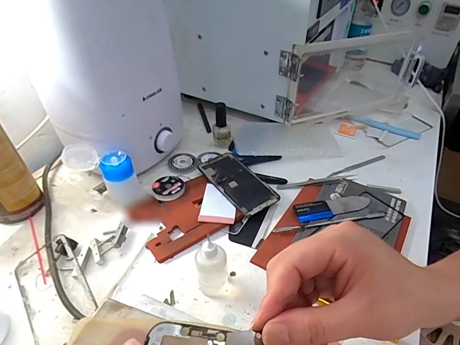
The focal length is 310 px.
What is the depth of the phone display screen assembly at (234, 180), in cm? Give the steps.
Edges: (210, 159), (264, 208)
Real size across the view ≈ 11.6 cm
Size in pixels = √((264 − 210)² + (208 − 159)²) = 73 px
Depth = focal length × real size / size in pixels = 310 × 11.6 / 73 = 49.3 cm
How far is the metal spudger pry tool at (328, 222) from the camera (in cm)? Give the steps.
Edges: (272, 231), (385, 214)
Real size across the view ≈ 16.5 cm
Size in pixels = √((385 − 272)² + (231 − 214)²) = 114 px
Depth = focal length × real size / size in pixels = 310 × 16.5 / 114 = 44.9 cm
